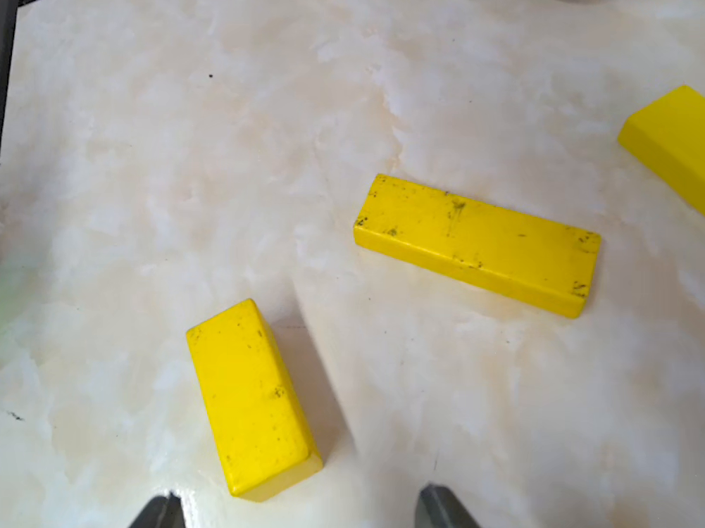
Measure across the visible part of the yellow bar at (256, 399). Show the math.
Real span ≈ 3.0 cm
Edge pixels: (209, 417), (291, 386)
Span in pixels = √((291 - 209)² + (417 - 386)²) = 88 px
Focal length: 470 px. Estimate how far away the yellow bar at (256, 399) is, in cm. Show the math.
Distance from the camera = focal length × real span / span in pixels = 470 × 3.0 / 88 = 16.0 cm
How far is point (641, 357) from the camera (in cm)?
16.9
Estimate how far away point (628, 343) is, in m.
0.172
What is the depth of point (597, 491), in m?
0.153
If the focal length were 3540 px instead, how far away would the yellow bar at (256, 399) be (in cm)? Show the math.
Distance from the camera = focal length × real span / span in pixels = 3540 × 3.0 / 88 = 120.7 cm
